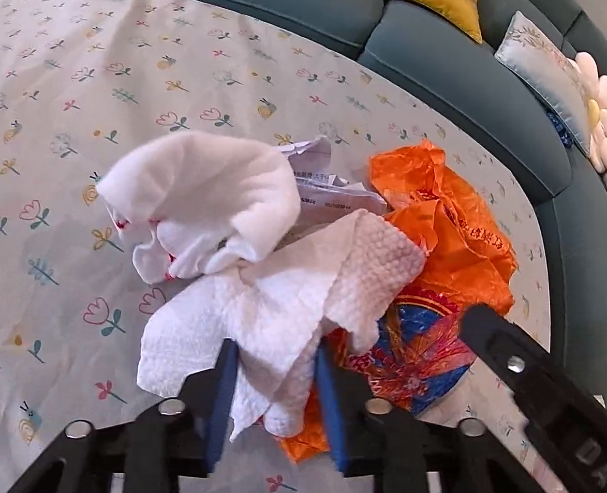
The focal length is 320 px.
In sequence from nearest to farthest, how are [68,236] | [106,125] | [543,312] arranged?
1. [68,236]
2. [106,125]
3. [543,312]

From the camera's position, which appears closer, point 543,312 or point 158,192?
point 158,192

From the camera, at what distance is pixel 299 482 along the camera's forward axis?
132 millimetres

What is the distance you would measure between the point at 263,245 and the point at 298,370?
4.5 cm

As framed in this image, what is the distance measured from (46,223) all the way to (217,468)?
0.529ft

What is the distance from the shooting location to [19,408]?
9.3cm

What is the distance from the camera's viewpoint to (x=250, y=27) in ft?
0.897

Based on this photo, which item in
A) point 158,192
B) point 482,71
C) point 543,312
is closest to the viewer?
point 158,192

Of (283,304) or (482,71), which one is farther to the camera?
(482,71)

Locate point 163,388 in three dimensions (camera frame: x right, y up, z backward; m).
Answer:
(-0.062, -0.063, -0.122)

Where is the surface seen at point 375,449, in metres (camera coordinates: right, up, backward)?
(0.019, -0.048, -0.064)

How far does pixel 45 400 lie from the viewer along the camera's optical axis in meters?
0.102

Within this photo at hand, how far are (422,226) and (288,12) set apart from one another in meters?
0.669

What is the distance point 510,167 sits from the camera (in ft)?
2.413

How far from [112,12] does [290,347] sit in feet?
1.195

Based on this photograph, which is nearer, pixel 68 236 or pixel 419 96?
pixel 68 236

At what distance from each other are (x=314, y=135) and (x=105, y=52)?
7.80 inches

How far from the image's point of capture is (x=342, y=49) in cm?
62.5

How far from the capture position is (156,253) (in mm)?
139

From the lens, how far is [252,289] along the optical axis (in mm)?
118

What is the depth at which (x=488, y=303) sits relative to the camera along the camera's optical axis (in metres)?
0.134

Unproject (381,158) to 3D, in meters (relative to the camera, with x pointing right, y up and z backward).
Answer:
(0.058, 0.065, -0.225)

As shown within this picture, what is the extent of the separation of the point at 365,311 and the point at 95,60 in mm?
277
